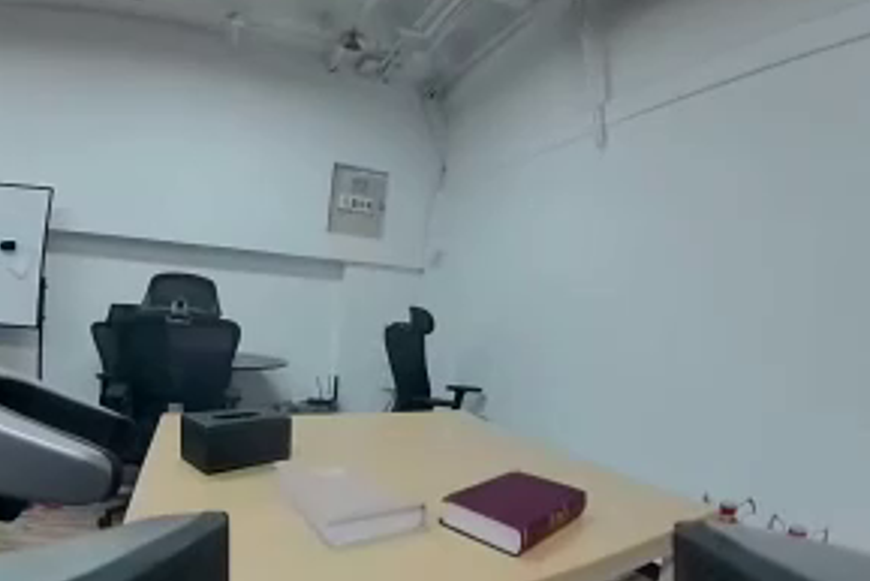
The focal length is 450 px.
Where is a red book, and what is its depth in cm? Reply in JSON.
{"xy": [510, 513], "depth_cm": 64.3}
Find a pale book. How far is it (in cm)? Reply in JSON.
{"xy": [356, 504], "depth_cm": 64.8}
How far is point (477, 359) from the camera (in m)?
3.014
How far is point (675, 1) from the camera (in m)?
1.774
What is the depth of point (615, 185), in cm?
208.7
